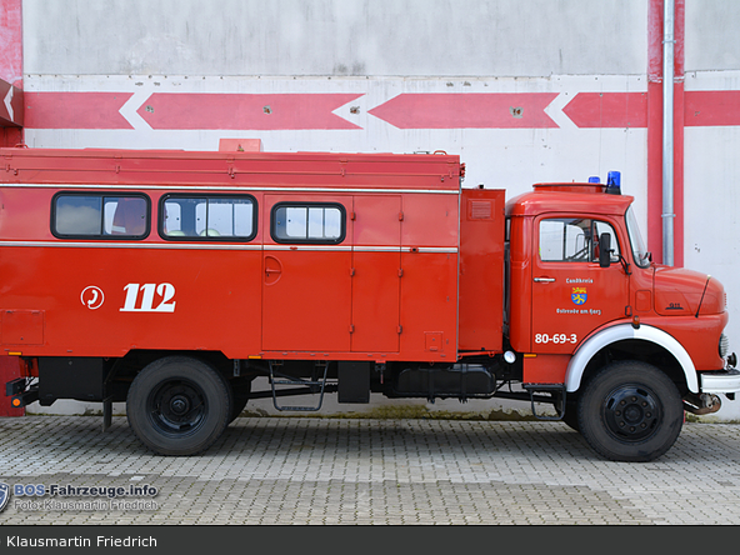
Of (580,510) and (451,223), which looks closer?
(580,510)

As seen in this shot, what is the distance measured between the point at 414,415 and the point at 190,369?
372cm

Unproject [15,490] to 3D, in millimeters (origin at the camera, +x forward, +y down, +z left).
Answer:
(6029, 1935, 3217)

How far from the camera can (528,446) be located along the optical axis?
804cm

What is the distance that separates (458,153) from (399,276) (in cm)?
341

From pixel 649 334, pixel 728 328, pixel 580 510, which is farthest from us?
pixel 728 328

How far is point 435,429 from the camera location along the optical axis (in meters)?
9.00

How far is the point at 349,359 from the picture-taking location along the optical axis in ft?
23.4

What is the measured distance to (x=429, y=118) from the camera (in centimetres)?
977

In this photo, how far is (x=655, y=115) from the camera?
31.7 ft

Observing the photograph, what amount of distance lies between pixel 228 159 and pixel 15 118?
4.35 metres

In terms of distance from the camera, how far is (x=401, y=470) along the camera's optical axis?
271 inches

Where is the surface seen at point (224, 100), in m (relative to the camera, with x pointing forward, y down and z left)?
(9.81, -2.61, 2.15)

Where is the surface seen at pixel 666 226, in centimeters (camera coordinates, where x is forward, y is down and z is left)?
(947, -72, -422)

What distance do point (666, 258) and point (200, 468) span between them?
6894 mm

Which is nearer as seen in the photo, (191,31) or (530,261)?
(530,261)

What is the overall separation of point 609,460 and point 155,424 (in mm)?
4968

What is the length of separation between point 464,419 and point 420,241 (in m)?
3.63

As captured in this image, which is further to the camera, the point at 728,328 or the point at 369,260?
the point at 728,328

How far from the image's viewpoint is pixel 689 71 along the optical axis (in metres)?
9.66

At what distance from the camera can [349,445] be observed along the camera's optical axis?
803 cm

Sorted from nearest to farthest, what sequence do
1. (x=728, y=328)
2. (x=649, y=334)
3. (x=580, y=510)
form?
1. (x=580, y=510)
2. (x=649, y=334)
3. (x=728, y=328)

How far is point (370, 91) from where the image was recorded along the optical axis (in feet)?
32.1
